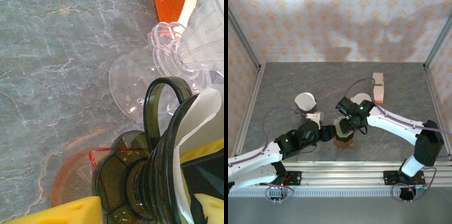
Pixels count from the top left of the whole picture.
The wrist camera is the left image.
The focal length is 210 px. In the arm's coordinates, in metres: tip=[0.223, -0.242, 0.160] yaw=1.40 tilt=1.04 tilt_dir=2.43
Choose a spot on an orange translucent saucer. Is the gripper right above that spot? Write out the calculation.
Orange translucent saucer: at (71, 175)
Spot straight below the gripper: (145, 205)
Offset right in the picture ≈ 0.021 m, ignoring height (the point only appears left of the landing spot because of the viewpoint)
Offset up in the picture ≈ 0.033 m
Picture right, in the arm's axes = (cos(yaw), sin(yaw)) = (cos(1.40), sin(1.40)) = (0.170, 0.985)
Picture up, in the arm's axes = (-sin(yaw), cos(yaw)) = (-0.985, 0.170)
Move = offset right × picture right + offset up × picture up = 0.021 × (0.170, 0.985) + 0.033 × (-0.985, 0.170) = (-0.029, 0.026) m
Goal = tip + move = (0.223, -0.242) + (-0.029, 0.026) = (0.194, -0.216) m
Length of the move = √((-0.029)² + 0.026²) = 0.039 m
Lined up (within 0.02 m)? 0.039 ≥ 0.02, so no
